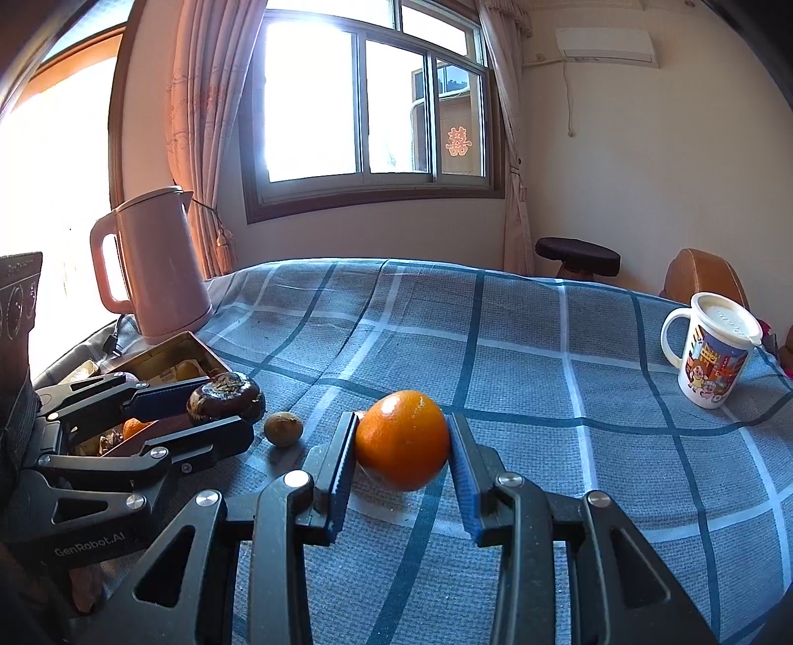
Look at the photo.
In the camera view, which way is the pink kettle at [169, 298] from the orange at [403, 433]: left or right? Left
Does the orange at [403, 433] have a width below 0.7 inches? No
If the orange at [403, 433] is the reference, is the pink kettle at [169, 298] closer to the camera or farther away? Farther
is the pink kettle at [169, 298] down or up from the orange at [403, 433] in the photo? one word answer Up
